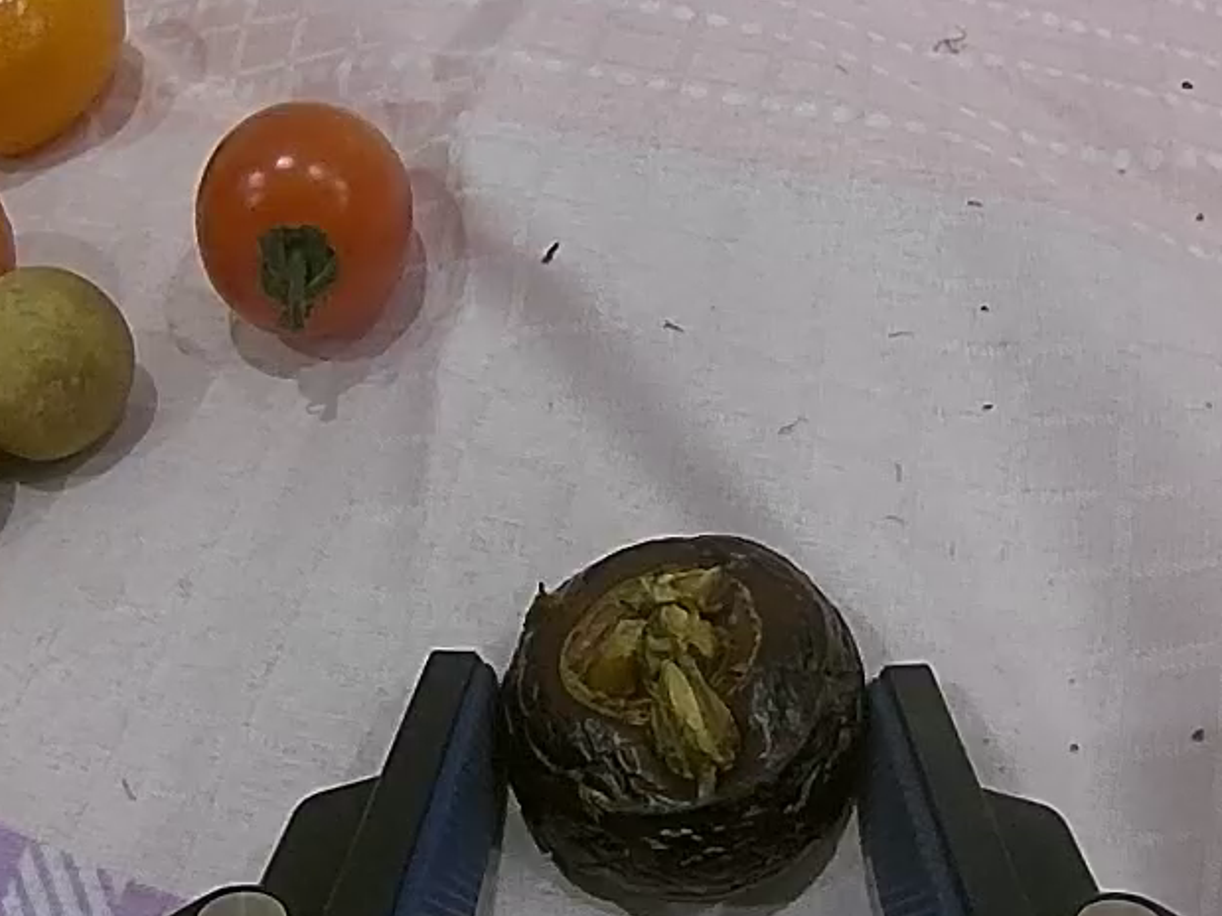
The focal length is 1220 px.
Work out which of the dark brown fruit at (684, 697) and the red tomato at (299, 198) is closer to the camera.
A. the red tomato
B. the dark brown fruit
B. the dark brown fruit
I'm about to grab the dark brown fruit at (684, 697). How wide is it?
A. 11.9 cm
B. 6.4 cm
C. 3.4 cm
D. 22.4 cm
C. 3.4 cm
